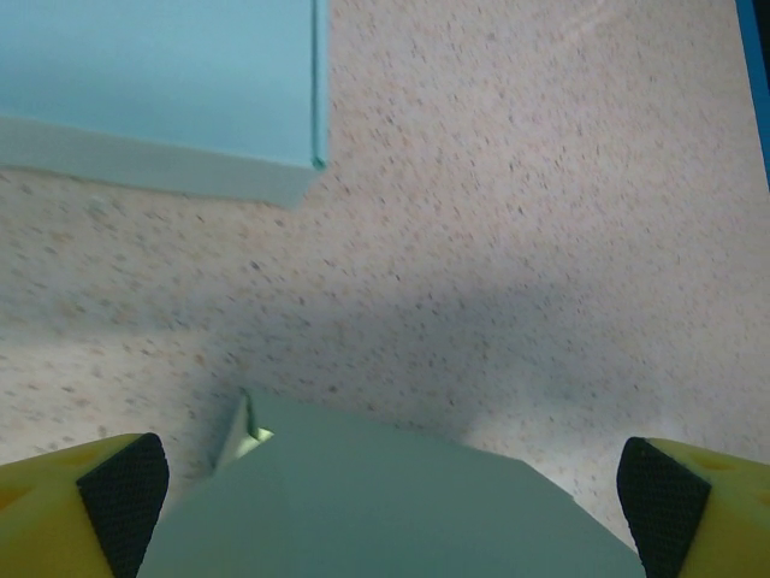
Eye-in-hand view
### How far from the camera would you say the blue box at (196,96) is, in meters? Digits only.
0.189

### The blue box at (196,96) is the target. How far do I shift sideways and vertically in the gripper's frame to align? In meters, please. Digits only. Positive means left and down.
0.080, -0.056

